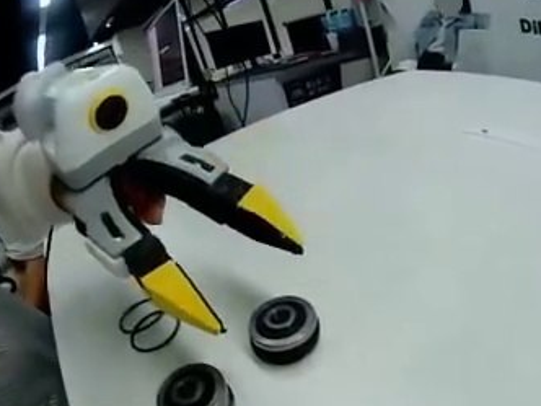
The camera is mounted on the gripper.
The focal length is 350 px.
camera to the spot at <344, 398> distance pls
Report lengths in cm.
Roughly 15.5 centimetres from the viewpoint.
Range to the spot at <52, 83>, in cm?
Roughly 18.0 centimetres.
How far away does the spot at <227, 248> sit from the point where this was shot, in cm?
Close to 31.9 centimetres.
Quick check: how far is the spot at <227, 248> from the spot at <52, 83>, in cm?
The distance is about 21.0 centimetres.
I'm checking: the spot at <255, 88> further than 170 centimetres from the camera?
yep
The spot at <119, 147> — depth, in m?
Roughly 0.205 metres from the viewpoint.
